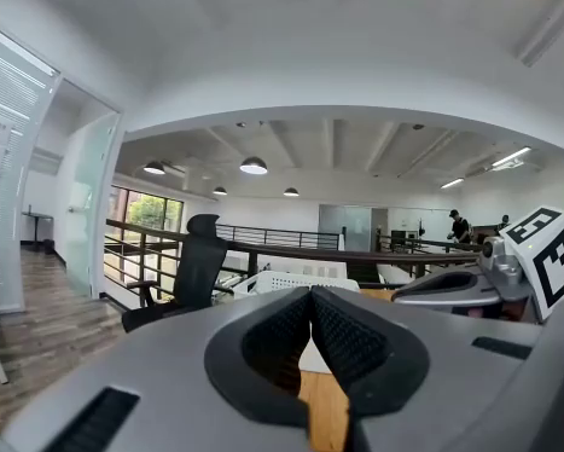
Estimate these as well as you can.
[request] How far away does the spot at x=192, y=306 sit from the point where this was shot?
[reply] 123.5 cm
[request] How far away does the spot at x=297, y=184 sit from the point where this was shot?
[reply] 685.2 cm
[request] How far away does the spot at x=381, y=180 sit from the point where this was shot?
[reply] 590.8 cm
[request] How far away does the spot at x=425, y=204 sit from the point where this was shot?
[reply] 518.8 cm
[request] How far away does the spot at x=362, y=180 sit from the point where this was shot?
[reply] 613.2 cm
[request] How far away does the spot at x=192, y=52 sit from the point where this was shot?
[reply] 173.0 cm
